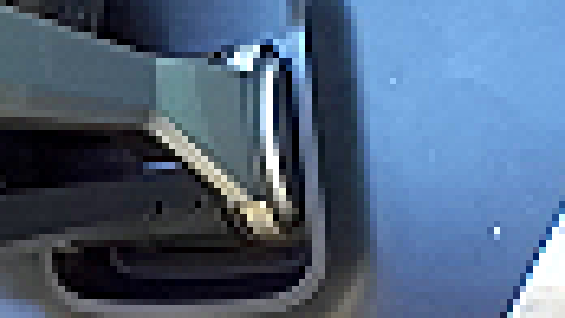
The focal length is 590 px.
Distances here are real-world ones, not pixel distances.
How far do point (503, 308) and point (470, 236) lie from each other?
45 mm

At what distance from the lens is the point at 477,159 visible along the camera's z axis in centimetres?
37.1

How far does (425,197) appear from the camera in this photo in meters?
0.37

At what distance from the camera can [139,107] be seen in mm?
240

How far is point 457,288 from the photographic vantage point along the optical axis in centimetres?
36.4

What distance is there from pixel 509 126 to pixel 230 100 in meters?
0.18

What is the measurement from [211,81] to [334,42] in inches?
5.24

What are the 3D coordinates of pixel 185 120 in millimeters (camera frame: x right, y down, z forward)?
(-45, -18, 268)

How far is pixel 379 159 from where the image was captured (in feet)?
1.25

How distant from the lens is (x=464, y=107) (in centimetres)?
37.7

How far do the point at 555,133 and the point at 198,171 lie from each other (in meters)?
0.22

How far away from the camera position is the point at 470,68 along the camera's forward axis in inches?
15.00

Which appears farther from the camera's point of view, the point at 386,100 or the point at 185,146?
the point at 386,100

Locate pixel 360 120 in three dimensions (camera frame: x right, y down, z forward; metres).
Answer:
(0.051, -0.026, 0.387)

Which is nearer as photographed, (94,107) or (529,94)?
(94,107)

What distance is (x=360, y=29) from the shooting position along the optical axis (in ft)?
1.30

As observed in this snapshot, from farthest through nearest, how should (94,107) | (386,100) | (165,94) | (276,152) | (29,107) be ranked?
(386,100), (276,152), (165,94), (94,107), (29,107)

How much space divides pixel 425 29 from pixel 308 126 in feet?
0.35

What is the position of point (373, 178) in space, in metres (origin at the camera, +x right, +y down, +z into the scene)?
(0.058, 0.012, 0.381)

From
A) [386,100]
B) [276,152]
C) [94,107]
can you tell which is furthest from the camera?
[386,100]

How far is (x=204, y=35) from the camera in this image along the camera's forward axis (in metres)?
0.44

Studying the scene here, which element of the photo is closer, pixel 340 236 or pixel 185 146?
pixel 185 146
